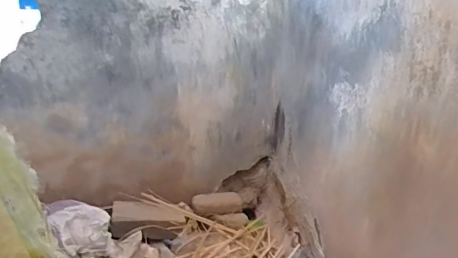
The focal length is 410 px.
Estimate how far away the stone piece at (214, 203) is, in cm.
175.0
